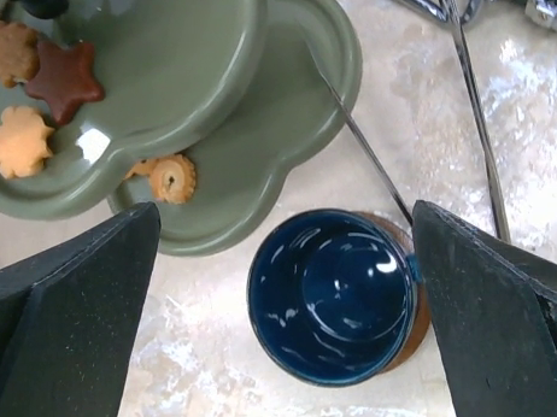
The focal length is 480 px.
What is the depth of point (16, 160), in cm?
26.7
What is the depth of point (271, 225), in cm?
36.1
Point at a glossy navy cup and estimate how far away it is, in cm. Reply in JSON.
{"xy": [332, 294], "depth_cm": 31.8}
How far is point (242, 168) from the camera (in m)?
0.374
